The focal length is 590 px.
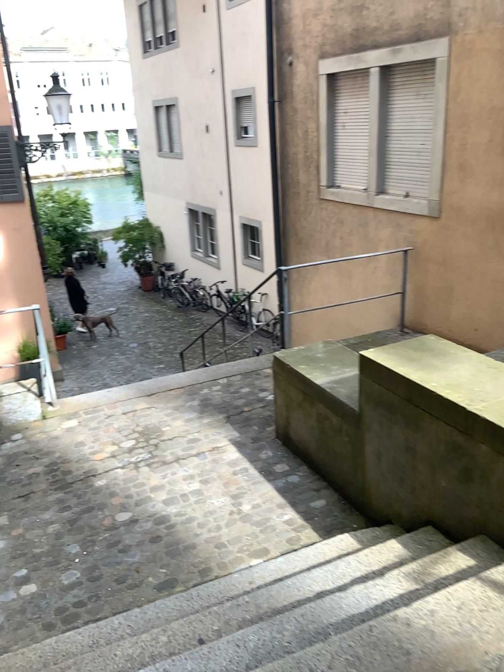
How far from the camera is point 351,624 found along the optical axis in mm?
1945

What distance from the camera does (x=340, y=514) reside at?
131 inches

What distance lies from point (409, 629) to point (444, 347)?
1.55 metres

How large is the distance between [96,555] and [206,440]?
4.24ft

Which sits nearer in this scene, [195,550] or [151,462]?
[195,550]

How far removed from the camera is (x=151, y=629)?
7.69 feet

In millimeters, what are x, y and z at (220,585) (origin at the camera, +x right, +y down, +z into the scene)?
(-149, 1165, 2737)

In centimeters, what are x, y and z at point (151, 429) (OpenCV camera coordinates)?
(-77, 72, 447)

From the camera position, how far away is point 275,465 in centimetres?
390

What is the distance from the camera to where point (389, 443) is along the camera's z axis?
117 inches

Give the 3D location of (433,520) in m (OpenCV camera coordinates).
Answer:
(0.87, 0.88, 2.82)

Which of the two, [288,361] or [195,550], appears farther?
[288,361]

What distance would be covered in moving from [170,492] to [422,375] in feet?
5.90

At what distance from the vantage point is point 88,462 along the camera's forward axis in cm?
405

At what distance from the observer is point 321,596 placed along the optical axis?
2.26m

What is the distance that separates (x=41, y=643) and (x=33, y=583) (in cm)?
61

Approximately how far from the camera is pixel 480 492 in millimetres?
2442

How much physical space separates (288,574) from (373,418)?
90 cm

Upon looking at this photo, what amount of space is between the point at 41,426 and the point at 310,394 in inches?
89.5

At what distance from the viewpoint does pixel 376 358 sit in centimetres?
292
